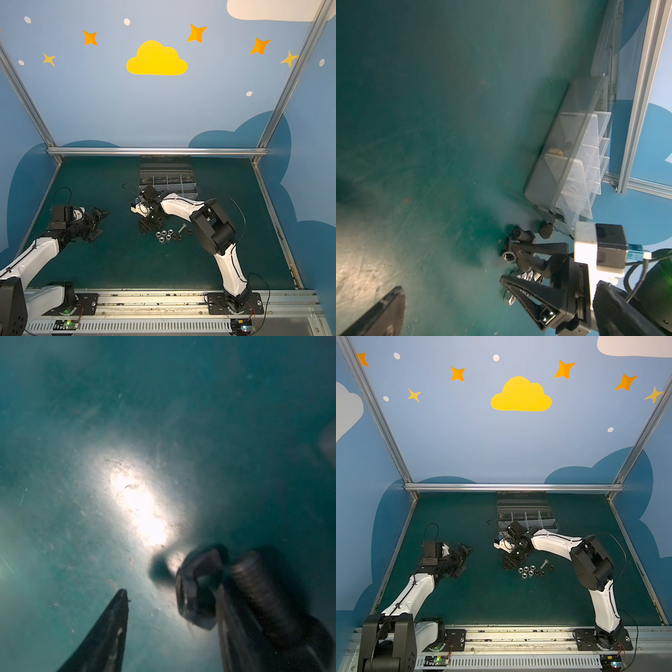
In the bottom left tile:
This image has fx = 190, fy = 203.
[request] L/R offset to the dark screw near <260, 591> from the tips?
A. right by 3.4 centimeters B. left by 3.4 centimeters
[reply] A
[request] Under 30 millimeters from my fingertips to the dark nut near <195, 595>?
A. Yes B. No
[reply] A
